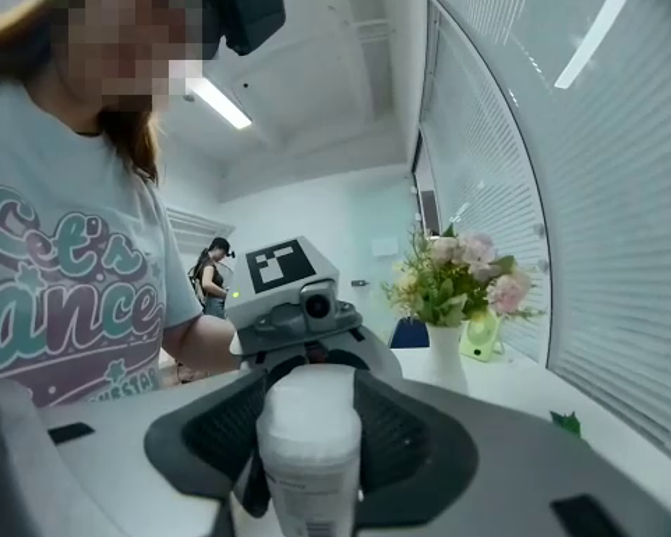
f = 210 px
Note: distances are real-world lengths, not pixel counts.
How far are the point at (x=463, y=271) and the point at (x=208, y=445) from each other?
12.3 in
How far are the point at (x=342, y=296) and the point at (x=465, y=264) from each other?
92.3 in
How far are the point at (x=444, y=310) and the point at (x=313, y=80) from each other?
112.3 in
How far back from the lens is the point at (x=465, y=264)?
10.4 in
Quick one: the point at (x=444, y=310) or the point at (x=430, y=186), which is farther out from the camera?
The point at (x=430, y=186)
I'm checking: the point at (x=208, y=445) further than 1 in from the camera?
Yes
